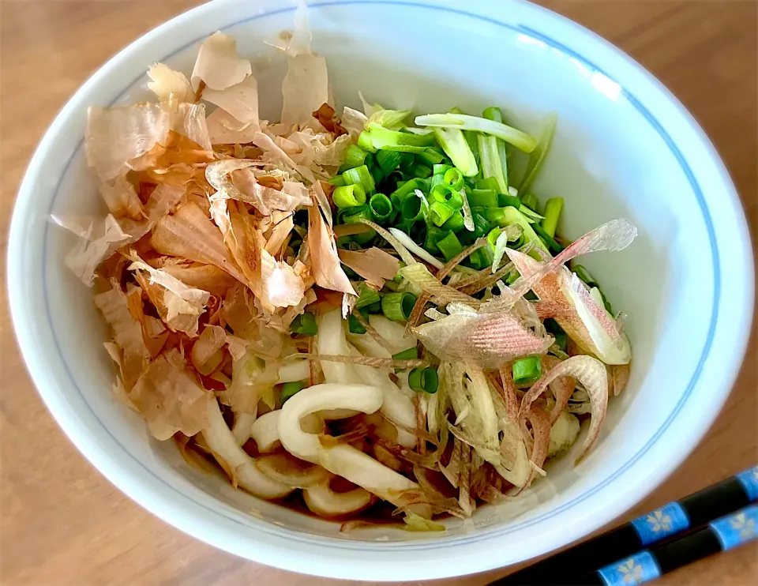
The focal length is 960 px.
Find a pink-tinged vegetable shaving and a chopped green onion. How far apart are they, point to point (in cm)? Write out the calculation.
Pink-tinged vegetable shaving: pixel (481, 338), depth ≈ 19.2 cm
Chopped green onion: pixel (478, 126), depth ≈ 21.4 cm
Difference across the image ≈ 4.6 cm
Depth difference = 21.4 - 19.2 = 2.2 cm
Total distance = √(difference across the image² + depth difference²) = √(4.6² + 2.2²) = 5.1 cm
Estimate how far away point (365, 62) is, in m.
0.22
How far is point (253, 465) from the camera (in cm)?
19.5
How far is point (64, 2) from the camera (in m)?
0.25
